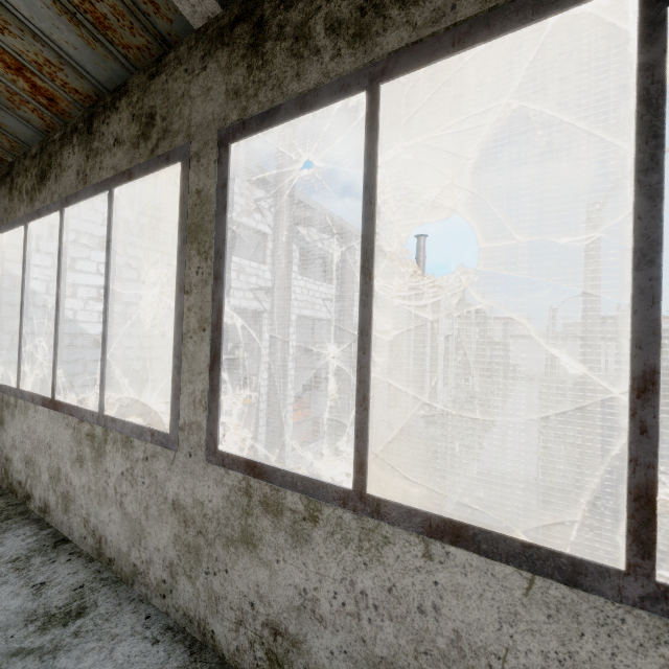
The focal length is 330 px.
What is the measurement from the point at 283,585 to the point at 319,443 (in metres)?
13.1

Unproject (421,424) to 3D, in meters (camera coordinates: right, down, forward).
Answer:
(5.50, 5.69, 21.06)

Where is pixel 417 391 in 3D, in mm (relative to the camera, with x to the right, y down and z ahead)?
(5299, 3632, 21328)

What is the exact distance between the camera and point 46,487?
2430mm

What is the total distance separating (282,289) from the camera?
9.87m

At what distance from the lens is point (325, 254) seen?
14.0 m

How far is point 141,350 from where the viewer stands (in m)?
7.60

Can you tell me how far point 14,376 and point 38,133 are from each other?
502 centimetres

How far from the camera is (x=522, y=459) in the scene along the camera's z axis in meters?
17.9

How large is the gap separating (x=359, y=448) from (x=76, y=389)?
749cm

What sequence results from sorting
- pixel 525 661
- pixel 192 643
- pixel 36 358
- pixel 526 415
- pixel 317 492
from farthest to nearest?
pixel 526 415 > pixel 36 358 > pixel 192 643 > pixel 317 492 > pixel 525 661

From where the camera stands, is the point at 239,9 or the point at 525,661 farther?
the point at 239,9

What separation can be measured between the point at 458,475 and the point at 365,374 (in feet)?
54.7

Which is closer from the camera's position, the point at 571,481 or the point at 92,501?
the point at 92,501

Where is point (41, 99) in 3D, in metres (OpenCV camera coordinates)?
(-2.03, -1.62, 2.31)

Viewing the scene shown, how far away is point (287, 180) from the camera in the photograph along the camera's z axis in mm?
9945

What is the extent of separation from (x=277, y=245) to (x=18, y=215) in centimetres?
728

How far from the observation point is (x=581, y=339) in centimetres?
676

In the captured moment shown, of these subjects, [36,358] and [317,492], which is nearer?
[317,492]

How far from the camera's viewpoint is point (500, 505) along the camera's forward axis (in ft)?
41.5

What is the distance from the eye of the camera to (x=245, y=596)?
1.38 metres

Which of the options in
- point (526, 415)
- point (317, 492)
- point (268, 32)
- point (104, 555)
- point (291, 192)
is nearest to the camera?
point (317, 492)

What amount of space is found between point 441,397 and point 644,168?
32445 mm
